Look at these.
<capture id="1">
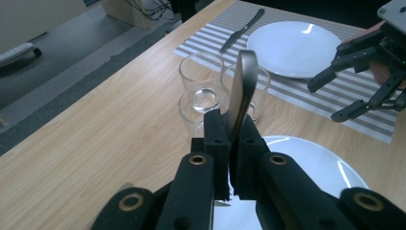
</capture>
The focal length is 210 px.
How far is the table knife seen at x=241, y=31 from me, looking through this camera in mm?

526

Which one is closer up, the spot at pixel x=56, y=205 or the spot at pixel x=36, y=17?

spot at pixel x=56, y=205

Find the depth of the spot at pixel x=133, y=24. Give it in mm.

1770

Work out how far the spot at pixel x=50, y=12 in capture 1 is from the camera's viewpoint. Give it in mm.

1162

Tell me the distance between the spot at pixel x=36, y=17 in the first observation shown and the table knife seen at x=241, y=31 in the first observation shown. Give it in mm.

1217

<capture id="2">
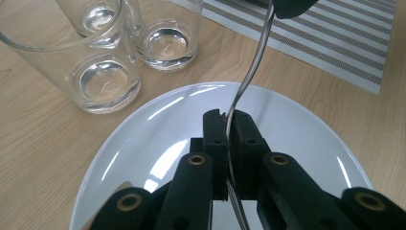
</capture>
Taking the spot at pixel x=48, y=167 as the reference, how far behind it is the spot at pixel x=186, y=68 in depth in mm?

53

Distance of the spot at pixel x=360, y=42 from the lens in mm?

250

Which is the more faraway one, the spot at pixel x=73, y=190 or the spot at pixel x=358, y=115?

spot at pixel x=358, y=115

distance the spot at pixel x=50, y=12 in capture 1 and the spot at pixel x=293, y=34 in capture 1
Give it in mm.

1326

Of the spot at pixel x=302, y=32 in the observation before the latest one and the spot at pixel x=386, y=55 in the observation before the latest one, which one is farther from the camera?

spot at pixel x=302, y=32 in the observation before the latest one

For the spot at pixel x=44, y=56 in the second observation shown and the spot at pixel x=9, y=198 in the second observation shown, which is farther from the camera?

spot at pixel x=9, y=198 in the second observation shown

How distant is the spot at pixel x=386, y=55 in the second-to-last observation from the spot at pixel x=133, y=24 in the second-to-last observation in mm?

1861

